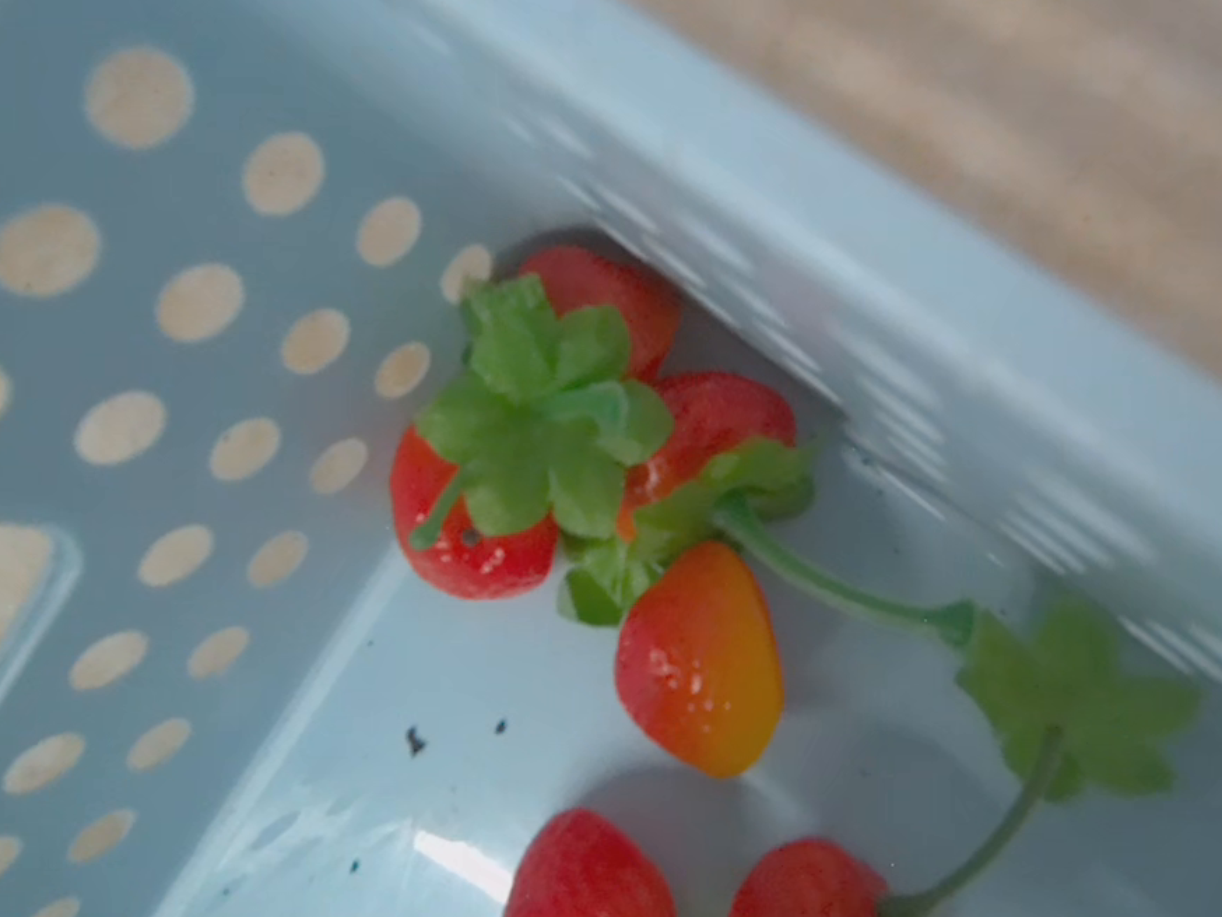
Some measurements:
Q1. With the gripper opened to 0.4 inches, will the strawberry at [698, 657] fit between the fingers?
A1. no

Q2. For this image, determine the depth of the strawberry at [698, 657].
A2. 10.8 centimetres

